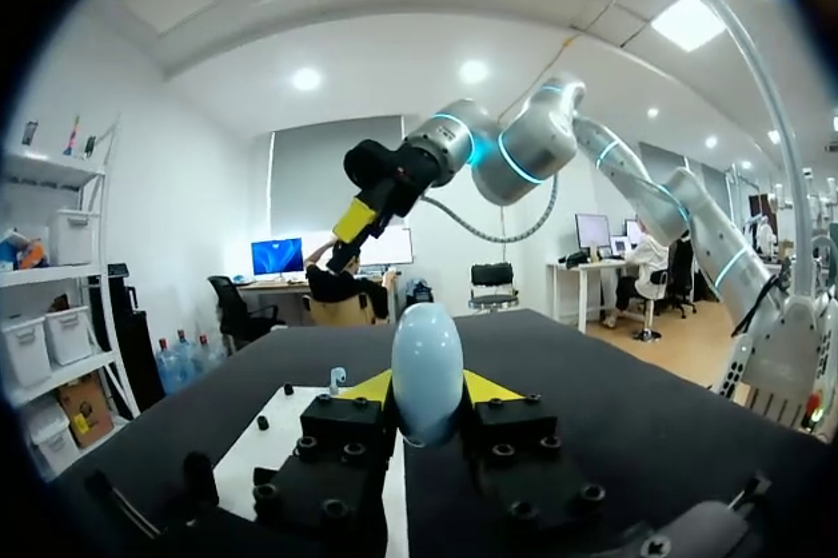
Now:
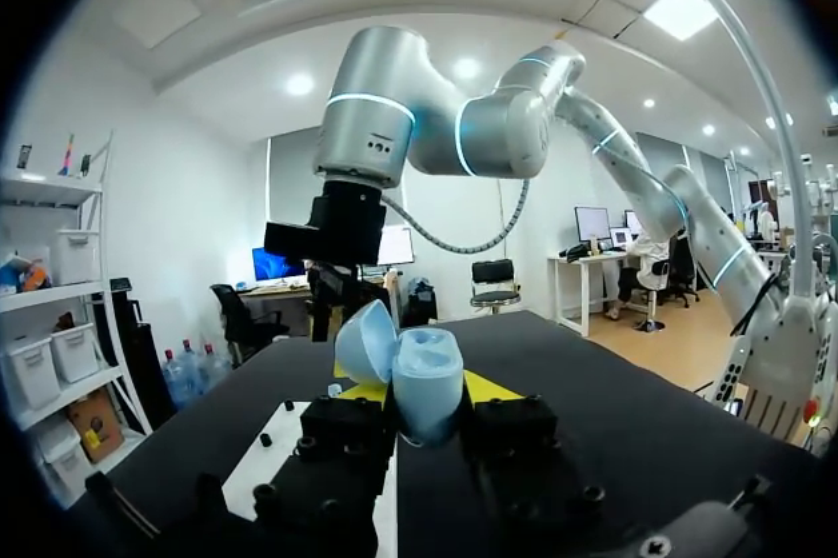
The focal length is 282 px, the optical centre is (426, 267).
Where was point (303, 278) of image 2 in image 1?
[301, 274]
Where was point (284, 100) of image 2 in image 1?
[291, 95]
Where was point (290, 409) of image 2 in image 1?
[289, 393]
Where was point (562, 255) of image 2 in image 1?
[561, 261]
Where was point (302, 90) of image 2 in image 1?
[308, 85]
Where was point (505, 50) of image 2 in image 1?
[512, 55]
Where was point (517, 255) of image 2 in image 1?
[516, 260]
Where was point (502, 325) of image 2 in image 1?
[505, 321]
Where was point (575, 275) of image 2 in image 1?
[574, 282]
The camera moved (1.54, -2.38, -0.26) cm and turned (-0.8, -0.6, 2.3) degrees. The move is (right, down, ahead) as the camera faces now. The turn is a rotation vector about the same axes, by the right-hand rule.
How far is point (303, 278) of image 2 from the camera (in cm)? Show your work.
In image 1: (301, 274)
Lens distortion: too large to triangulate
Depth ≈ 256.6 cm
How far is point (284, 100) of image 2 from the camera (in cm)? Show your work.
In image 1: (291, 95)
Lens distortion: too large to triangulate
Depth ≈ 204.7 cm
